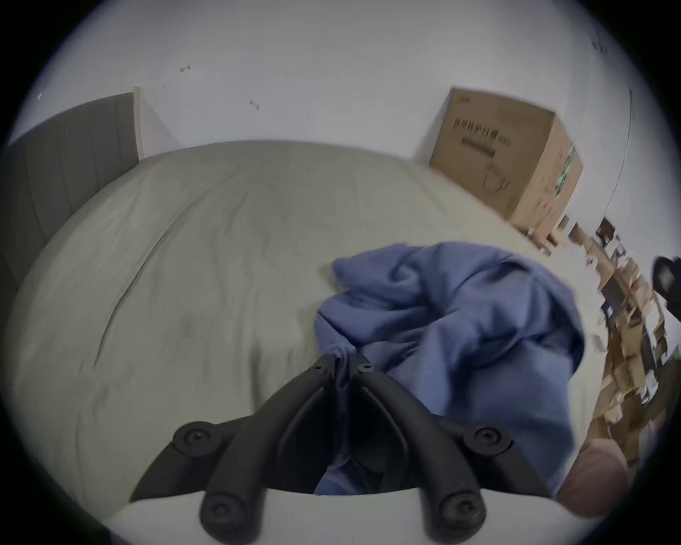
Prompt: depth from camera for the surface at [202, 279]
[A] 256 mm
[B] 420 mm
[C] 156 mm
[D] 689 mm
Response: C

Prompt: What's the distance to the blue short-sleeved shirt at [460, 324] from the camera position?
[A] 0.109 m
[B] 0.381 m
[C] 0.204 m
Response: A

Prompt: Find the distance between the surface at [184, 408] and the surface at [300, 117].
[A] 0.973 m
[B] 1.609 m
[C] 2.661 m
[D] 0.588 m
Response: A

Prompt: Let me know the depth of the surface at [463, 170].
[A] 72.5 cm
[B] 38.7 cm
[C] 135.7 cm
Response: A

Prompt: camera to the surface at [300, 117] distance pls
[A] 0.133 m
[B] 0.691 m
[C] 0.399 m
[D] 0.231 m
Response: B

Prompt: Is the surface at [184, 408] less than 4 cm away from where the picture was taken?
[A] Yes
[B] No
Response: B

